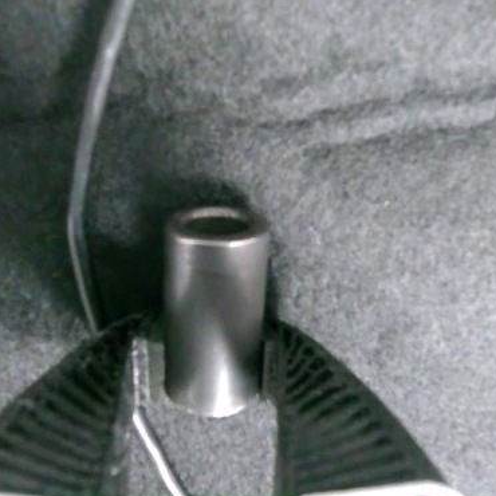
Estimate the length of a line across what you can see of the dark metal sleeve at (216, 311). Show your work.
Physical span ≈ 2.1 cm
Opposite edges: (164, 311), (265, 312)
Apparent span = sqrt((265 - 164)^2 + (312 - 311)^2) = 101 px
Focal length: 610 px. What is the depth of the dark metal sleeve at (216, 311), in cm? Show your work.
Depth = focal length * physical span / apparent span = 610 * 2.1 / 101 = 12.7 cm
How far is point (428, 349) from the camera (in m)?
0.158
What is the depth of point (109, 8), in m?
0.131
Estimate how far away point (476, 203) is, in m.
0.145
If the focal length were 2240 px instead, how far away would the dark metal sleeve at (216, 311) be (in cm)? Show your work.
Depth = focal length * physical span / apparent span = 2240 * 2.1 / 101 = 46.6 cm
